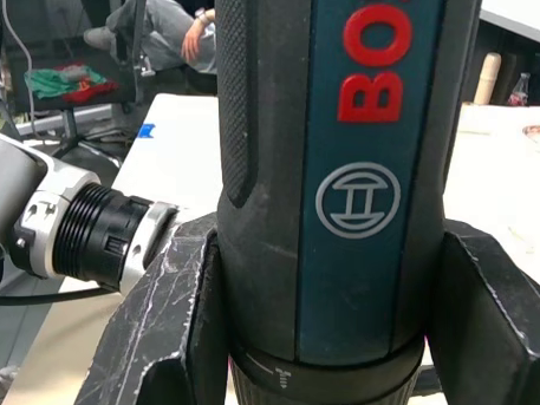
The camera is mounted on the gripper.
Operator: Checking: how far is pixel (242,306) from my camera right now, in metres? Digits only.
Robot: 0.075
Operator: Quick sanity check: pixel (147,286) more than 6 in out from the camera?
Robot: no
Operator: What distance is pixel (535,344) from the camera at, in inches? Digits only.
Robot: 2.2
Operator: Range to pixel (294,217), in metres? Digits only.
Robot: 0.064
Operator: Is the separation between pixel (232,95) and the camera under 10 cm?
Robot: yes
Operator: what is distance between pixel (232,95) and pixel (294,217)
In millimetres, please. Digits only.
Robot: 19
